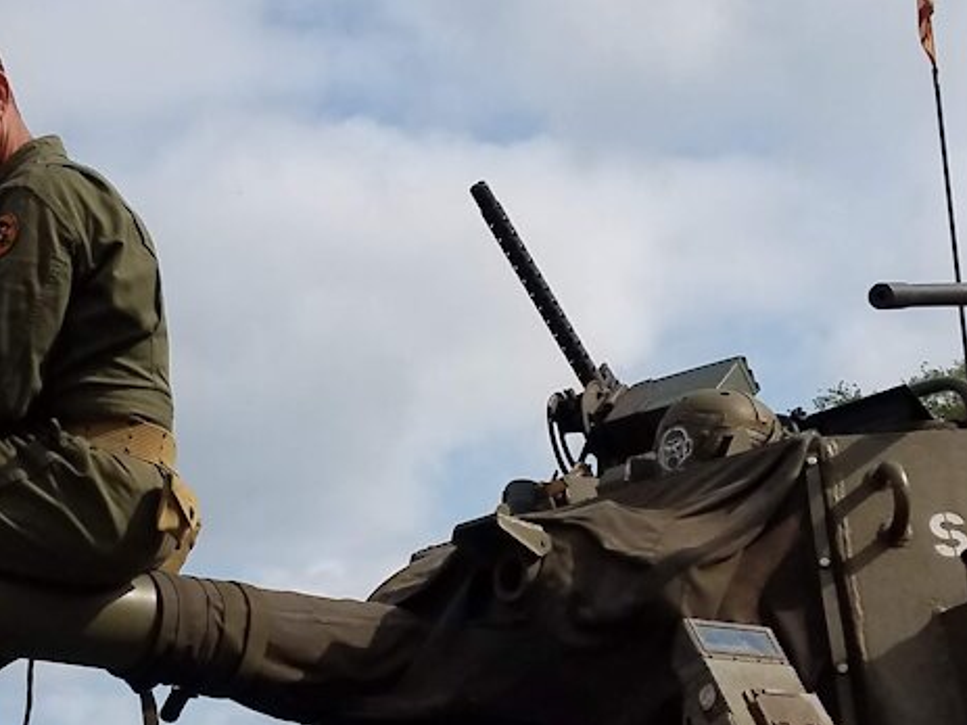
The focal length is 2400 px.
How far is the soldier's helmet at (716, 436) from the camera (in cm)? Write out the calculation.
Edges: (651, 456), (780, 421)
True size ≈ 37.5 cm
Apparent size = √((780 − 651)² + (456 − 421)²) = 134 px
Depth = focal length × true size ÷ apparent size = 2400 × 37.5 ÷ 134 = 671.6 cm
